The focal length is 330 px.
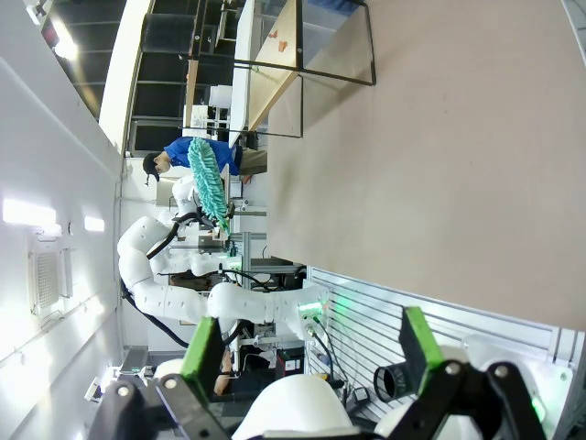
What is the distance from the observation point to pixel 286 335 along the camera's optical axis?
8.421 ft

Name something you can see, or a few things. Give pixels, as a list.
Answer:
- shelf [276,64]

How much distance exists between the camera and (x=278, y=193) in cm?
117.6

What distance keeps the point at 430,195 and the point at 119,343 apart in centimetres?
615.5

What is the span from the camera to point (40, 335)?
2176mm

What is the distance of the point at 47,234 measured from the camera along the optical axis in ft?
8.211

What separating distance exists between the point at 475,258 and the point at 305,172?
2.046ft

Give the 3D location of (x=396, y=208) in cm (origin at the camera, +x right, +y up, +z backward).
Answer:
(17.1, 3.0, -53.2)

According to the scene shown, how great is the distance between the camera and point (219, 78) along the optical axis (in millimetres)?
5166

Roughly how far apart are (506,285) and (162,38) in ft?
2.889

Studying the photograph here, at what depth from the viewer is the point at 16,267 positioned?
75.43 inches

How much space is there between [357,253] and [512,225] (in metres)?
0.360

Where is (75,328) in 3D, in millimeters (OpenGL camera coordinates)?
(-2484, -1161, -3063)

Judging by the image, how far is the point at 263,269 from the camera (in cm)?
265.4

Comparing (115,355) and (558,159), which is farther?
(115,355)

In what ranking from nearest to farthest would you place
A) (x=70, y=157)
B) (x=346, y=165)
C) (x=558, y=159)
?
(x=558, y=159), (x=346, y=165), (x=70, y=157)

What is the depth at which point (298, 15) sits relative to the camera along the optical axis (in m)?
0.525

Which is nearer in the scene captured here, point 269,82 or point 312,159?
point 269,82
